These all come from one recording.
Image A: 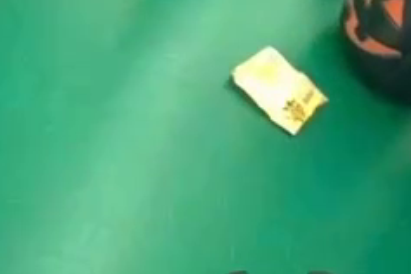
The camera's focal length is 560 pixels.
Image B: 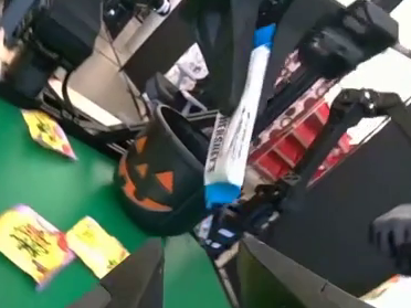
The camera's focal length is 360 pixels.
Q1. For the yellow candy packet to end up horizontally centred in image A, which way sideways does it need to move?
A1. left

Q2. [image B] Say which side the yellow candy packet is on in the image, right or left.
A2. left

